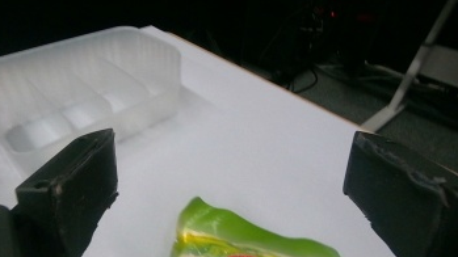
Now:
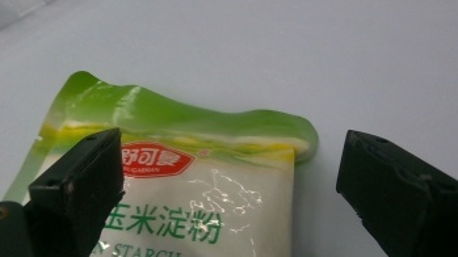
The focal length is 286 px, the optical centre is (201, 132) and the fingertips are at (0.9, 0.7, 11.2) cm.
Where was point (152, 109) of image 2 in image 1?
[242, 229]
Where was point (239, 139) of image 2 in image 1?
out of view
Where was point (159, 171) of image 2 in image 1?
out of view
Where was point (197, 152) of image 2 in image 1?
out of view
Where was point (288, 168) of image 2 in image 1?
out of view
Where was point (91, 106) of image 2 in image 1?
[204, 222]
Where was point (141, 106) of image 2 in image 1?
[234, 226]
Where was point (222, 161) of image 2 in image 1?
out of view
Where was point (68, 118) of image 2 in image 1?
[190, 228]
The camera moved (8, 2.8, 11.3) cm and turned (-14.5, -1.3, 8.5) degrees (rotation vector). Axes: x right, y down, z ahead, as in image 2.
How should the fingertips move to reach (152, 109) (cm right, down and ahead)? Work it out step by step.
Same point in image 1: (242, 229)
Lens distortion: small
Corrected for the turn = (242, 229) rotated by (14.5, 1.3, -8.5) degrees = (255, 146)
Shift in x = 255 − 152 = 103 px
Pixels from centre = 255 − 201 = 54 px
Depth = (focal length × move right − pixels from centre × move ahead) ÷ shift = (286 × 8 − 54 × 11.3) ÷ 103 = (2288 − 610.2) ÷ 103 = 1677.8 ÷ 103 = 16.3 cm
Right of the camera = (x − centre x) × depth ÷ focal length = (152 − 201) × 16.3 ÷ 286 = -2.8 cm
Down from the camera = (y − centre y) × depth ÷ focal length = (109 − 132) × 16.3 ÷ 286 = -1.3 cm
Offset = (right, down, depth) − fingertips = (-2.8, -1.3, 16.3) − (0.9, 0.7, 11.2) = (-3.7, -2.0, 5.1) cm
Between the fingers? no
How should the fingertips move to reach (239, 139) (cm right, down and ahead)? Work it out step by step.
Same point in image 1: out of view, so can't triangulate
Estimated depth ≈ 13.6 cm
Right of the camera = (x − centre x) × depth ÷ focal length = (239 − 201) × 13.6 ÷ 286 = 1.8 cm
Down from the camera = (y − centre y) × depth ÷ focal length = (139 − 132) × 13.6 ÷ 286 = 0.3 cm
Offset = (right, down, depth) − fingertips = (1.8, 0.3, 13.6) − (0.9, 0.7, 11.2) = (0.9, -0.4, 2.4) cm
Between the fingers? no
